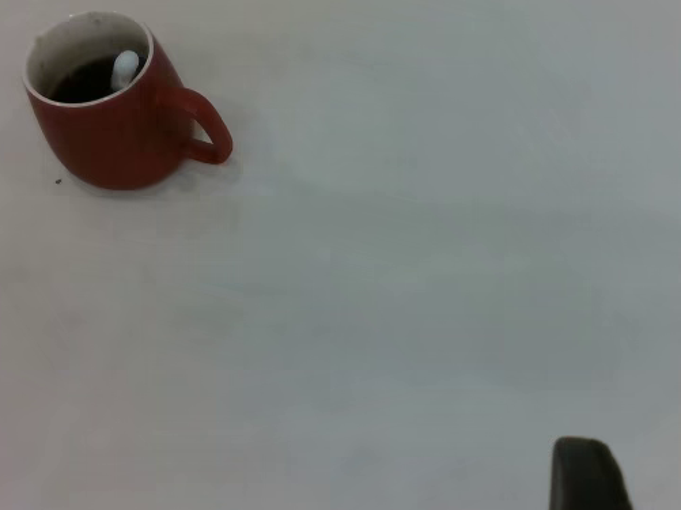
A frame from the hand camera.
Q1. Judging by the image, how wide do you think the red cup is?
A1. roughly 0.097m

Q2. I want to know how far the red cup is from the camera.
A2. roughly 0.524m

